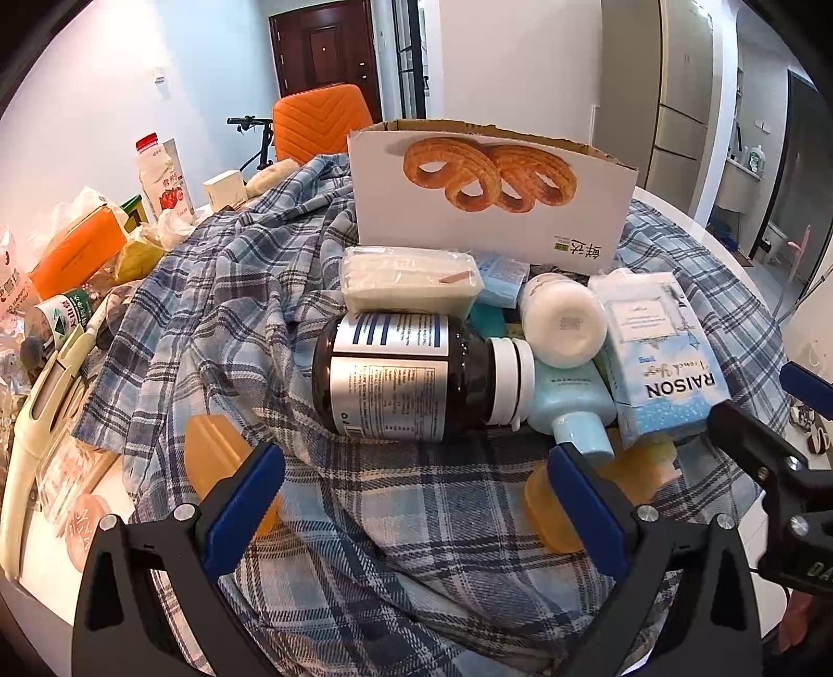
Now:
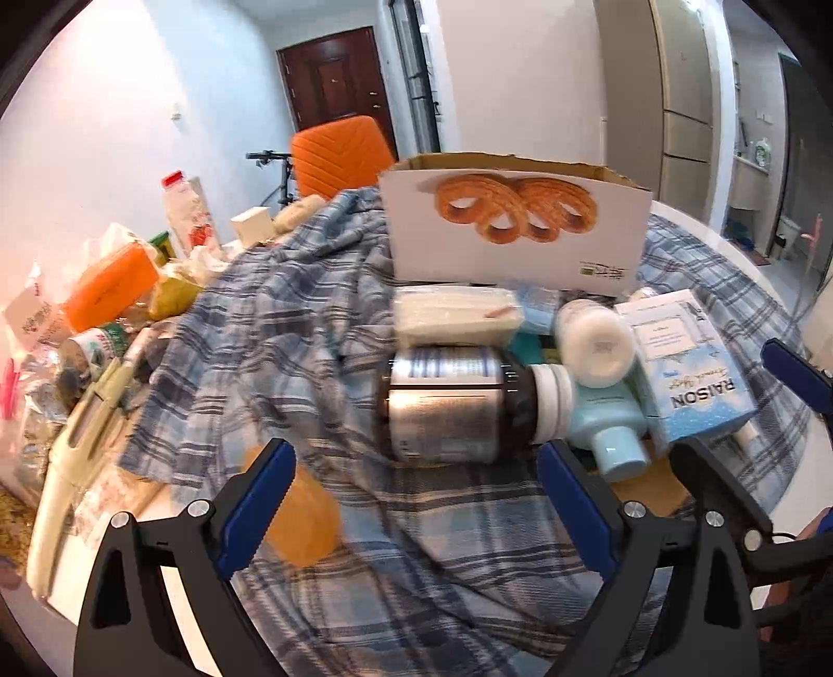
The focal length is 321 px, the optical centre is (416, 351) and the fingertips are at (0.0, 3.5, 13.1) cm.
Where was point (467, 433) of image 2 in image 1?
[414, 407]
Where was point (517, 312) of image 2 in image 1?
[476, 277]
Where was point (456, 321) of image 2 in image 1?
[409, 285]
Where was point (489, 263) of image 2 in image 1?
[457, 231]
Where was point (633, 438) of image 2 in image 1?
[599, 425]
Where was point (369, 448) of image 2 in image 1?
[313, 420]
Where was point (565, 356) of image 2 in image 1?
[528, 331]
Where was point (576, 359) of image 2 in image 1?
[539, 334]
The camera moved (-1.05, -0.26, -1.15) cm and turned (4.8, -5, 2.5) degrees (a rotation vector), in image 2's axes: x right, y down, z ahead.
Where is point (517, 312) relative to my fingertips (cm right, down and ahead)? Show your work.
Same point in image 1: (476, 277)
Lens distortion: too large to triangulate
Depth ≈ 13.4 cm
Right of the camera ≈ 4.4 cm
Down from the camera ≈ -1.7 cm
From the fingertips = (right, down, depth) - fingertips = (4.4, -1.7, 13.4) - (0.0, 3.5, 13.1) = (4.4, -5.2, 0.3) cm
Is that point where the fingertips would close? no
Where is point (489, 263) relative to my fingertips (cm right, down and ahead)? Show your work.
Same point in image 1: (457, 231)
Lens distortion: small
Corrected for the turn = (457, 231) rotated by (-4.8, 5, -2.5) degrees = (480, 257)
Shift in x = 480 - 489 = -9 px, too small to triangulate
Depth ≈ 24.2 cm
Right of the camera ≈ 5.7 cm
Down from the camera ≈ -7.0 cm
From the fingertips = (right, down, depth) - fingertips = (5.7, -7.0, 24.2) - (0.0, 3.5, 13.1) = (5.7, -10.5, 11.1) cm
Is that point where the fingertips would close? no
